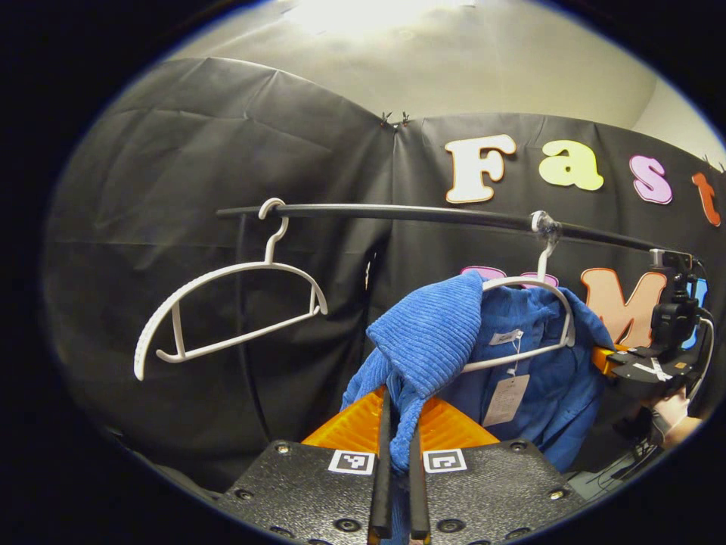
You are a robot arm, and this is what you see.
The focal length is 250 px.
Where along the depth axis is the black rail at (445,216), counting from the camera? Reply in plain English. 0.232 metres, roughly.
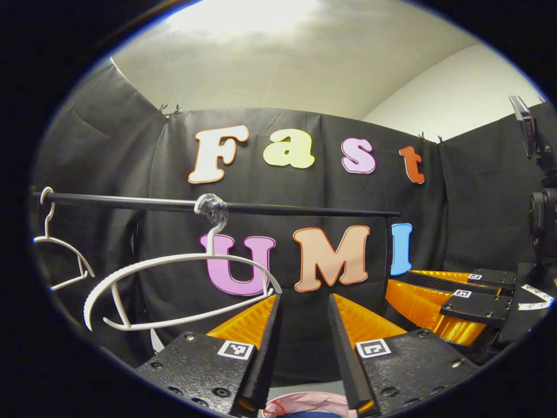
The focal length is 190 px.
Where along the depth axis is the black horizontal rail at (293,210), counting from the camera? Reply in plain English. 0.263 metres, roughly.
